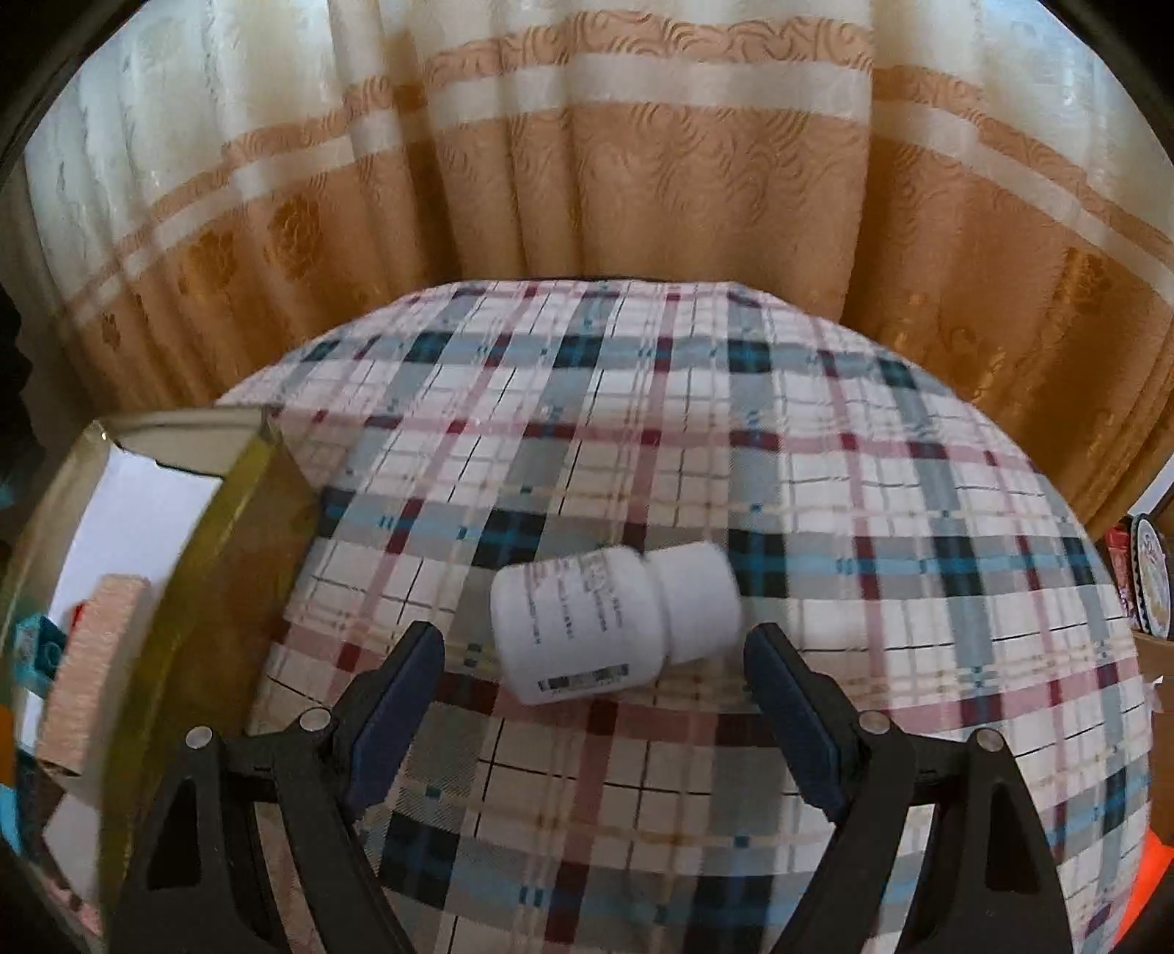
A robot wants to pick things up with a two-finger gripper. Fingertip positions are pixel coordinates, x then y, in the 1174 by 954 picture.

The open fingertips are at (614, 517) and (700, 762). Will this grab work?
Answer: Yes

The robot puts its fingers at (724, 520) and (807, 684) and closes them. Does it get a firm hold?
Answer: No

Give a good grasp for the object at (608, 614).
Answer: [[578, 522], [693, 769]]

